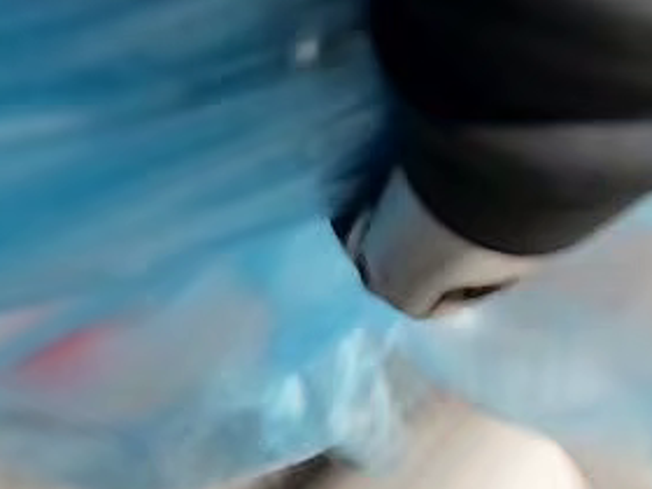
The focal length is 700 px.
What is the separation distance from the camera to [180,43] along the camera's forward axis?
72 mm

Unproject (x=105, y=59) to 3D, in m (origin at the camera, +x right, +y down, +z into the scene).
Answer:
(-0.023, -0.020, 0.074)

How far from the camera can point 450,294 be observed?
0.09 metres

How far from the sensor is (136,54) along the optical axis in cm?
7.4

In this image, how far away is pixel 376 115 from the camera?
89 mm

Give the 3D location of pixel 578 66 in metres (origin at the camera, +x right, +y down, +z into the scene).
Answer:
(0.019, -0.014, 0.054)

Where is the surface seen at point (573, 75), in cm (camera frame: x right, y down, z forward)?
(1.9, -1.3, 5.5)

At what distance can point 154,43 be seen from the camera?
0.236 ft

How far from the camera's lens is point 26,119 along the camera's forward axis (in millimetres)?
74

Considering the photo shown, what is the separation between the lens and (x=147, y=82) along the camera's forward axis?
3.02 inches

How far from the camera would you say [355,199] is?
9.9cm

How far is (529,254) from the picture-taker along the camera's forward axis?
0.243 ft
